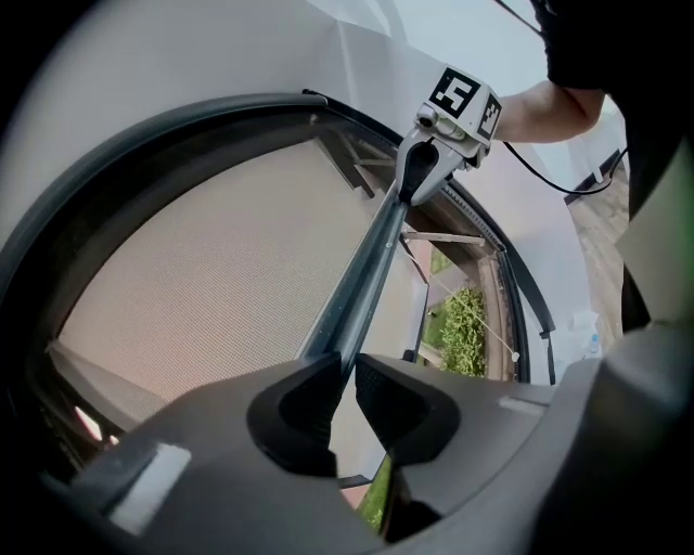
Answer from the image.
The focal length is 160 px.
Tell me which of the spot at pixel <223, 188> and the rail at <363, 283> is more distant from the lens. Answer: spot at pixel <223, 188>
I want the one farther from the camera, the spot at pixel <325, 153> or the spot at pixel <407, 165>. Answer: spot at pixel <325, 153>
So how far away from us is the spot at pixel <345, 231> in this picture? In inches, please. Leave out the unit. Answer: 18.2
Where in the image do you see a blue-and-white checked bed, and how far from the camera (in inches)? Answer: Not visible.
